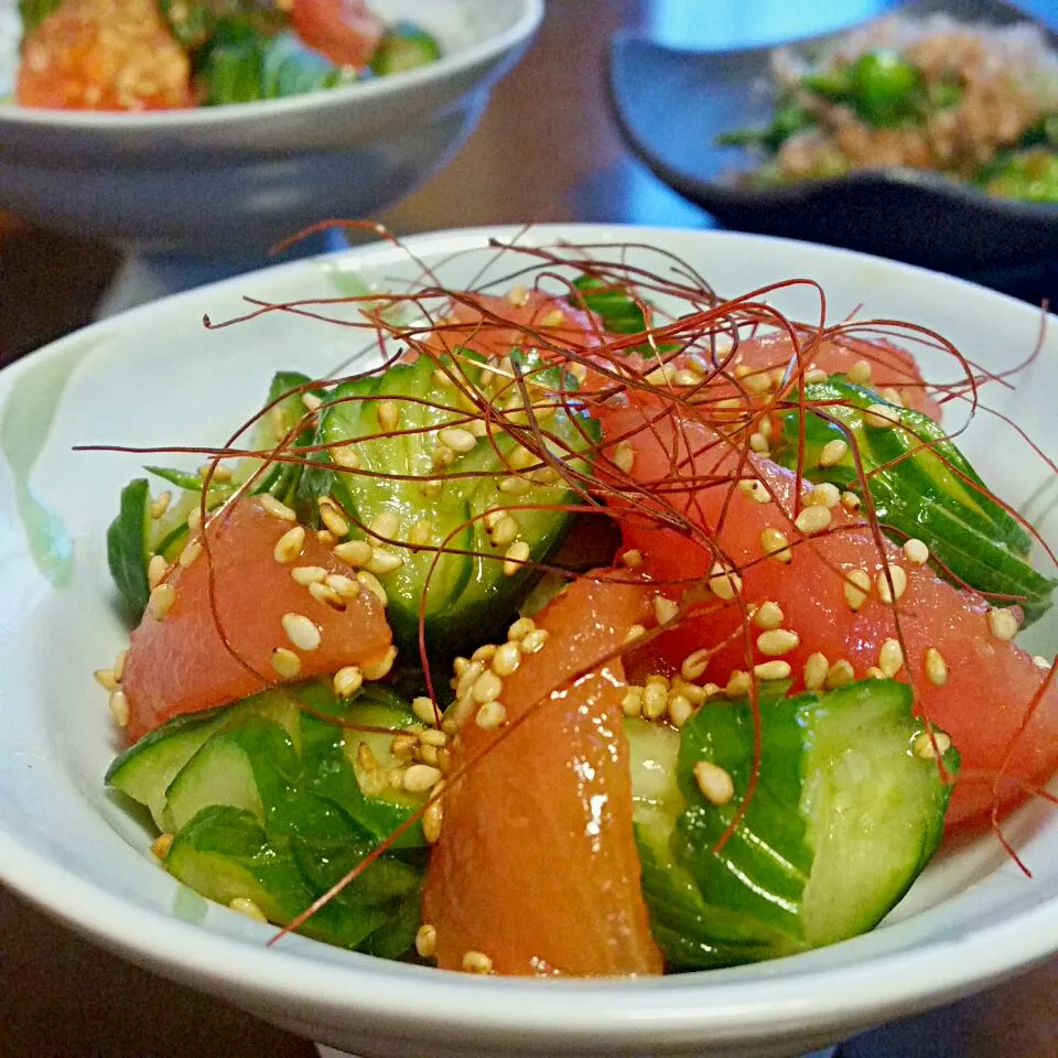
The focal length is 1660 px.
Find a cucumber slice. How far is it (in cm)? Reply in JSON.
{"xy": [789, 826], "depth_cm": 14.5}
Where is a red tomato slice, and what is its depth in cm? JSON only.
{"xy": [549, 811], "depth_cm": 14.6}
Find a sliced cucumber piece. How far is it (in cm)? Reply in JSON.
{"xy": [920, 490], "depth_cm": 17.7}
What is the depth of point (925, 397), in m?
0.202
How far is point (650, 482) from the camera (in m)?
0.169
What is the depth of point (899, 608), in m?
0.161
